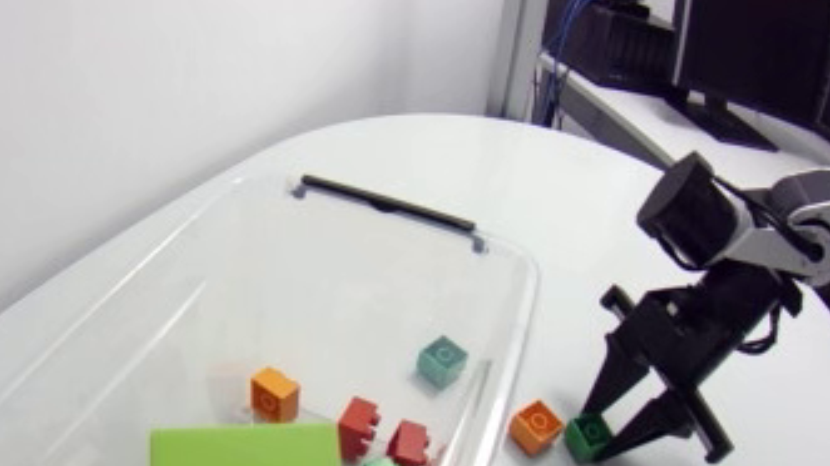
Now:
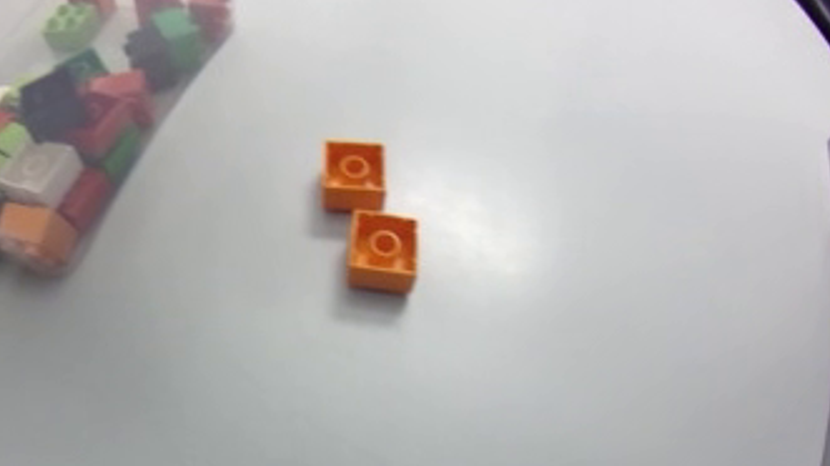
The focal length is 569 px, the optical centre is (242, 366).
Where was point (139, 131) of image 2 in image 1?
out of view
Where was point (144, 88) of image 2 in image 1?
out of view
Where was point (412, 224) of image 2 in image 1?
out of view
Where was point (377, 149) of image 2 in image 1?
out of view
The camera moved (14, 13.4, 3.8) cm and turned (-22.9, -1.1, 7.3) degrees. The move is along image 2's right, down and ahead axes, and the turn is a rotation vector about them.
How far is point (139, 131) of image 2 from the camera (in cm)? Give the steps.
Match in image 1: out of view, so can't triangulate
Depth ~ 29.7 cm
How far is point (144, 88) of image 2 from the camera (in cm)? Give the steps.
Match in image 1: out of view, so can't triangulate
Depth ~ 27.9 cm
